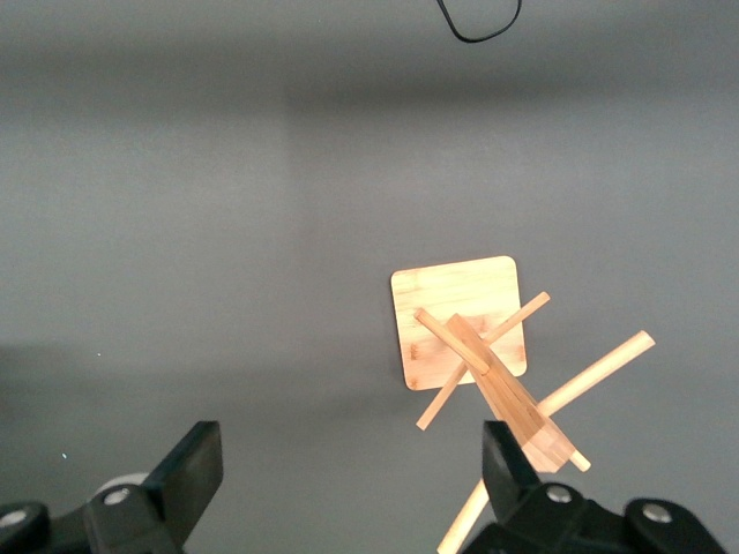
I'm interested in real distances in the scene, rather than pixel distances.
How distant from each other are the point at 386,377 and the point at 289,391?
13.3 cm

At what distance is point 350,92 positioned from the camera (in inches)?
22.18

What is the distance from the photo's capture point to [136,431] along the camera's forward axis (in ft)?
2.013

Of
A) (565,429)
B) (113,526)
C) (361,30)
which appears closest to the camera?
(113,526)

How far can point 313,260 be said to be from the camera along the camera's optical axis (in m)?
0.586

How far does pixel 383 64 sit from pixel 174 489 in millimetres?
552

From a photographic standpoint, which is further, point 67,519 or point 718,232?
point 718,232

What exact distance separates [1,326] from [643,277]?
0.862 m

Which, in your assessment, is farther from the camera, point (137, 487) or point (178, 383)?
point (178, 383)

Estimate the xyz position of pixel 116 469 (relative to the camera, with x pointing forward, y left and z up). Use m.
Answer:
(0.620, 0.360, -0.267)

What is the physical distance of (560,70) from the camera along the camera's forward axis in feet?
1.825

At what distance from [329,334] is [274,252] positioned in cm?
13.0

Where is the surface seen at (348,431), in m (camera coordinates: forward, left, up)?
(0.609, 0.034, -0.208)

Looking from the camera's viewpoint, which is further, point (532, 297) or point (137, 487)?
point (532, 297)

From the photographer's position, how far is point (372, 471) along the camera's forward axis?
61.4 cm

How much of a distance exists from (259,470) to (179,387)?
159 millimetres

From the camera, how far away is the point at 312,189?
576mm

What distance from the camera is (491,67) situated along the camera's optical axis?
557mm

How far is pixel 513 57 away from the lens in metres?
0.556

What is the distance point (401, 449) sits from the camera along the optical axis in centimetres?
61.0

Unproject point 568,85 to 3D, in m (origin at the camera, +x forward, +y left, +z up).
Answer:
(0.558, -0.246, 0.243)

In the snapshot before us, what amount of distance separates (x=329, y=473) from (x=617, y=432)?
0.397 meters

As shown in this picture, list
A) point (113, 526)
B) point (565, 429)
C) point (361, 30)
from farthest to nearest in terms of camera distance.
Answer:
point (565, 429), point (361, 30), point (113, 526)
